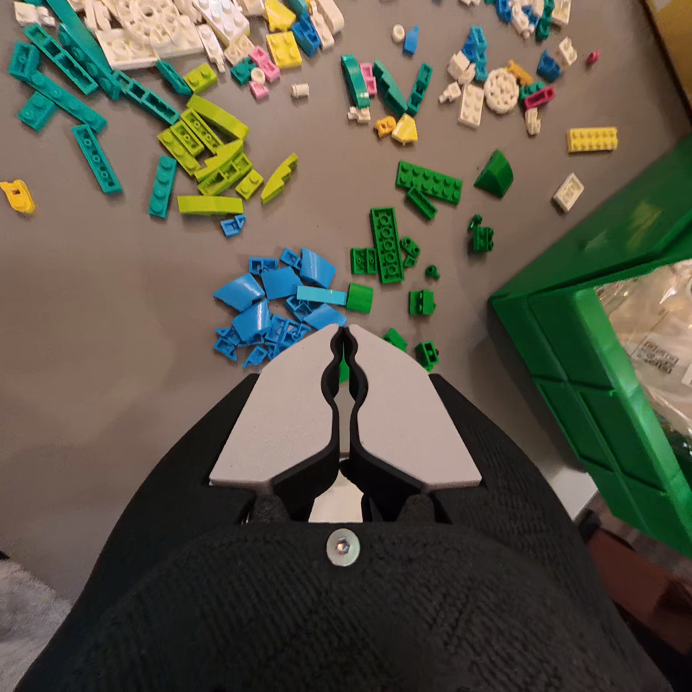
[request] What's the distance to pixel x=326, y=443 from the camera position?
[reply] Depth: 0.073 m.
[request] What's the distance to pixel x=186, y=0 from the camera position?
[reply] Depth: 0.151 m.
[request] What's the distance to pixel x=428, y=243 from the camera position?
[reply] Depth: 0.203 m.
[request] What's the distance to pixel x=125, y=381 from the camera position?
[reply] Depth: 0.159 m.
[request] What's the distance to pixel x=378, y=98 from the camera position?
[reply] Depth: 0.188 m.
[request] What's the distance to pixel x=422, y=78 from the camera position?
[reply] Depth: 0.191 m.
